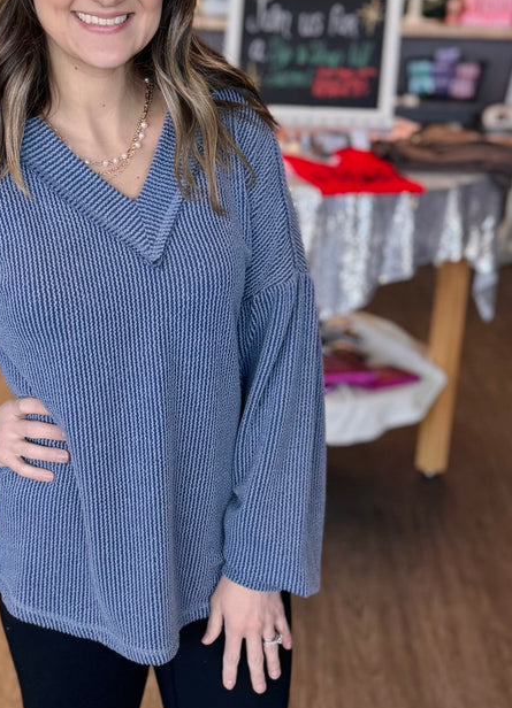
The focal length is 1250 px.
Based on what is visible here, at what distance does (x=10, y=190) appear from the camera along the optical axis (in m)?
1.18

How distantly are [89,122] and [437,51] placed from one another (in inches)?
201

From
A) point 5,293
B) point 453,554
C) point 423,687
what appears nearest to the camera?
point 5,293

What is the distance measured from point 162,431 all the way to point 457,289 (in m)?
2.19

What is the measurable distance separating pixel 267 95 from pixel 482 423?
1.25m

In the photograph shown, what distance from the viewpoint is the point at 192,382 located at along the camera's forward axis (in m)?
1.23

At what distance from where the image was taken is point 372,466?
11.8 feet

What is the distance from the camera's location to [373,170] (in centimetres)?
292

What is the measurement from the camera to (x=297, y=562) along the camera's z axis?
133 cm

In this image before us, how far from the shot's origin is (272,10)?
332cm

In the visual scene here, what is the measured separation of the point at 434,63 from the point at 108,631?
515 cm

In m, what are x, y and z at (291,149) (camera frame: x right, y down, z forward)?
(0.08, -0.50, 3.14)

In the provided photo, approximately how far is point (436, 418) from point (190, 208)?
7.63ft

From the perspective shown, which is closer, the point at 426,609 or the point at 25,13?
the point at 25,13

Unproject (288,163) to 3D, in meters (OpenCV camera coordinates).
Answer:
(0.07, -0.45, 3.01)

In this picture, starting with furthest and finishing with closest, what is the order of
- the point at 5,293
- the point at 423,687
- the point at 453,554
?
the point at 453,554, the point at 423,687, the point at 5,293

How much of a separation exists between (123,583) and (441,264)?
210 cm

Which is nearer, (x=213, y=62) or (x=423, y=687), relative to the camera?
(x=213, y=62)

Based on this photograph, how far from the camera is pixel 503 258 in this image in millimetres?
6147

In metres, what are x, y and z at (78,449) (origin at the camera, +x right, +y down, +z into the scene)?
(-0.18, 0.10, 1.23)

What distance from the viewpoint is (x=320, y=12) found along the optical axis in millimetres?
3308

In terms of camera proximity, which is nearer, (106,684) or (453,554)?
(106,684)

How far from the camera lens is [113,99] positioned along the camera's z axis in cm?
126
